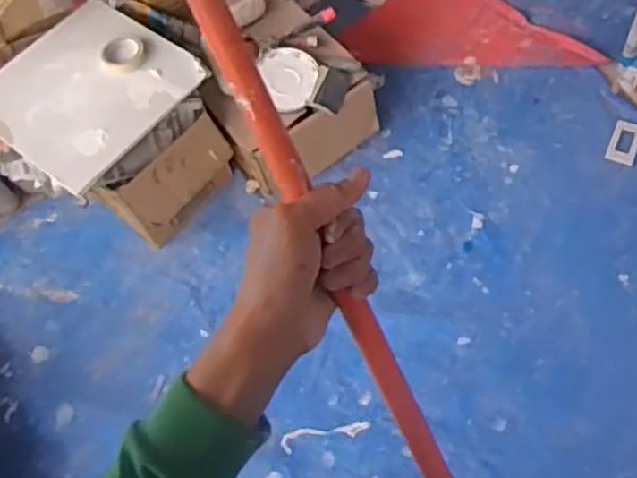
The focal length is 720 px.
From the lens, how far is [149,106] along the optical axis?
5.146ft

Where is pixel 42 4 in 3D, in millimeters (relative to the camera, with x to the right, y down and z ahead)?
(-659, -568, 1770)

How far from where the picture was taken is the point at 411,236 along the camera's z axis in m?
1.724

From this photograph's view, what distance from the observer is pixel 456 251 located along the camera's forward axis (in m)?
1.689

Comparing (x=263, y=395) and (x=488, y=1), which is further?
(x=488, y=1)

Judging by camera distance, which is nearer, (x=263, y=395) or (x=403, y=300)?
(x=263, y=395)

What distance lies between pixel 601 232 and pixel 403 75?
0.679 metres

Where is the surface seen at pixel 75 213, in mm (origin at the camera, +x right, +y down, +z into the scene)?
(-588, -67, 1821)

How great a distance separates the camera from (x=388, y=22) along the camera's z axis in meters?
1.997

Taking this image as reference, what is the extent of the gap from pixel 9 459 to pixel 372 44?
131.6cm

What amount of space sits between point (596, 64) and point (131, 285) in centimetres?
132.4

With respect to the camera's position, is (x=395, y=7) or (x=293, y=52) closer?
(x=293, y=52)

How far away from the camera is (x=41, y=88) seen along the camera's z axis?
162.6 cm

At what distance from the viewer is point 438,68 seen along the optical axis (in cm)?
192.3

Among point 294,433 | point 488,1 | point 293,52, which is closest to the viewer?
point 294,433

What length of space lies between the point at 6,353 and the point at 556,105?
4.766 ft

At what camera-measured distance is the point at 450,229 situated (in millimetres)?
1710

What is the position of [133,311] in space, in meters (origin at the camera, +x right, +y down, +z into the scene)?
(-0.425, 0.167, 1.739)

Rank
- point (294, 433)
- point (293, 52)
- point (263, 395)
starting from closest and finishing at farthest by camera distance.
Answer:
point (263, 395)
point (294, 433)
point (293, 52)

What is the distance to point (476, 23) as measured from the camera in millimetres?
1961

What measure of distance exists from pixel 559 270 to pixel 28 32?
4.533 ft

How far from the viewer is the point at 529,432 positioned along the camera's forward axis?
1.495 m

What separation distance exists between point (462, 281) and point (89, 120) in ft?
2.929
